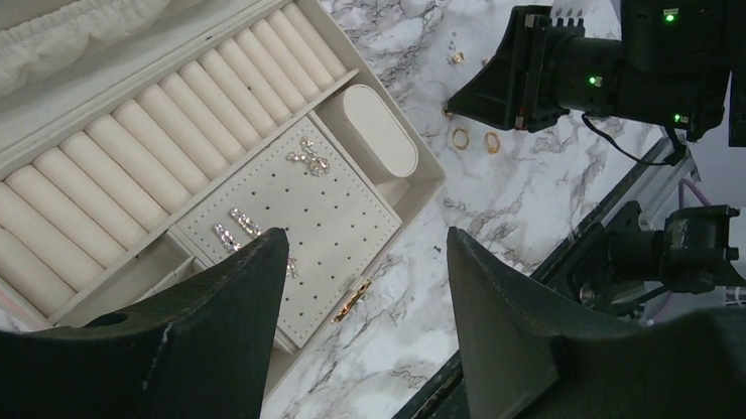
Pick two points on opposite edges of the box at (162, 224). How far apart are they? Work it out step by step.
Real span ≈ 22.8 cm
Edges: (13, 315), (385, 90)
Span in pixels = sqrt((385 - 13)^2 + (315 - 90)^2) = 435 px
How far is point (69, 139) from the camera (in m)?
0.207
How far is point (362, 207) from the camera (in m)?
0.283
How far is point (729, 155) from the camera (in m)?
0.701
